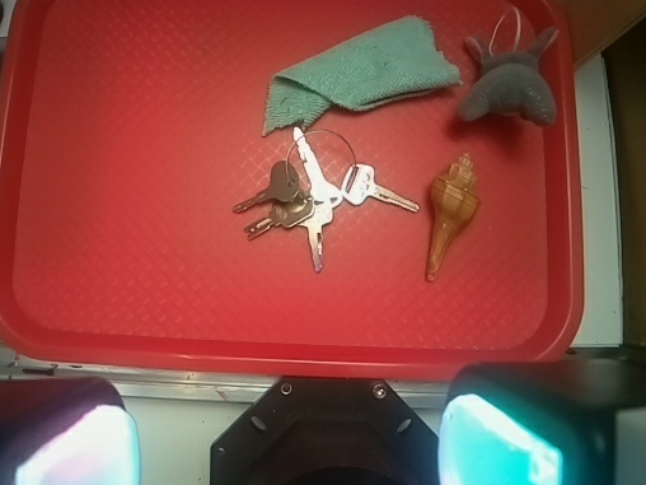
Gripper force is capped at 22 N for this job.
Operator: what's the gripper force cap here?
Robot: 22 N
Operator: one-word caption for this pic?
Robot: Assortment
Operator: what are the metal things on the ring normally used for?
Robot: They're used to open and close locks.
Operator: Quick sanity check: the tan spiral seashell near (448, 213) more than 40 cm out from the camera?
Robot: No.
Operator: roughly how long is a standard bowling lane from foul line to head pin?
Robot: It's about 18 metres, or 60 feet.
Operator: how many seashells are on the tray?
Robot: just one
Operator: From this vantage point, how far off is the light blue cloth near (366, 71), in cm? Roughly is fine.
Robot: 30 cm.
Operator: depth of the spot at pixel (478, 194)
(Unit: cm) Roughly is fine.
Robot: 31 cm.
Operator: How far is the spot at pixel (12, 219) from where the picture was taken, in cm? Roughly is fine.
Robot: 27 cm.
